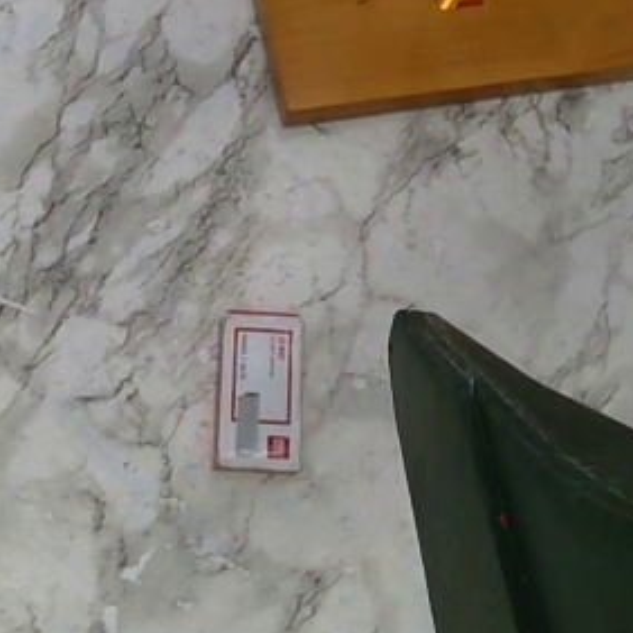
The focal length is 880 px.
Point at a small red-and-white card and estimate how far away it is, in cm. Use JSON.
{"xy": [261, 344], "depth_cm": 40.1}
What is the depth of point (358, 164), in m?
0.45
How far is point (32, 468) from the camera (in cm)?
38.9
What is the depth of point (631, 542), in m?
0.07
